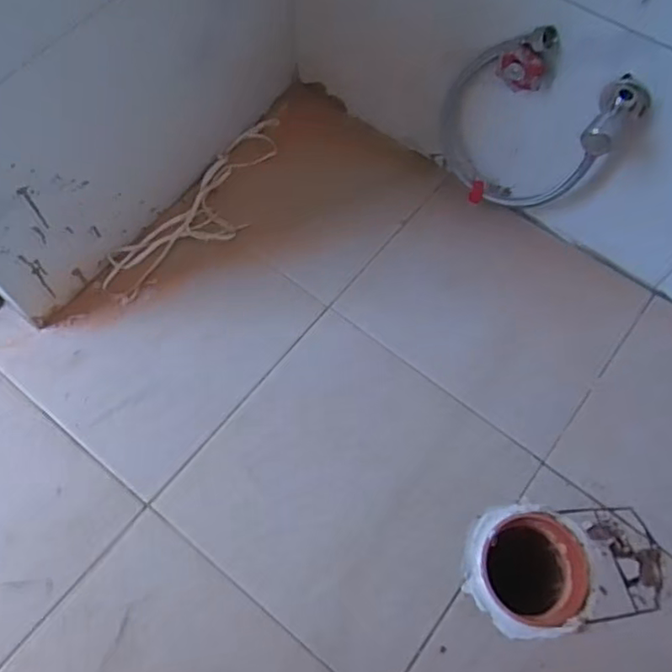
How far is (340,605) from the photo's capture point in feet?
1.961

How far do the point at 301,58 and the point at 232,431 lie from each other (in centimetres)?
55.1

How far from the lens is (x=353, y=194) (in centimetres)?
92.5

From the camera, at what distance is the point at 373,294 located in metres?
0.761

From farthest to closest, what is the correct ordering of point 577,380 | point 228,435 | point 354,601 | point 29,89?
point 577,380 > point 228,435 > point 354,601 > point 29,89

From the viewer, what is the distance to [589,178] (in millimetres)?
689

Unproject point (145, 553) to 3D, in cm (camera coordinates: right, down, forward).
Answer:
(-19.1, 21.8, 61.2)

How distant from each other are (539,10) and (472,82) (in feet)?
0.342

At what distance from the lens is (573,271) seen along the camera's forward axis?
2.622 feet

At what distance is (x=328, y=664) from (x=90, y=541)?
0.864 ft

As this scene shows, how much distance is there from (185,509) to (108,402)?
0.155 meters

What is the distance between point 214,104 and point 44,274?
292mm

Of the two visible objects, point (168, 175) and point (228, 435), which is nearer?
point (228, 435)

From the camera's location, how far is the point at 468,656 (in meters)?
0.585

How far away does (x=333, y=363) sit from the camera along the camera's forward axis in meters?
0.698

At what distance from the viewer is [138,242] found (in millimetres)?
773

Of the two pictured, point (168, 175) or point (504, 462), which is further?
point (168, 175)

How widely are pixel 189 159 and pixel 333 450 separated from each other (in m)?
0.414

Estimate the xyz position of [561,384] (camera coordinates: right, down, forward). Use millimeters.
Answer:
(267, 57, 727)

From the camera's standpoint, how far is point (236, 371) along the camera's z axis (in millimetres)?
696

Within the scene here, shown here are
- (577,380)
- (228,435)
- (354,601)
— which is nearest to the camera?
(354,601)

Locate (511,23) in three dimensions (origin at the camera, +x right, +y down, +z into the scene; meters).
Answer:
(0.190, -0.338, 0.661)
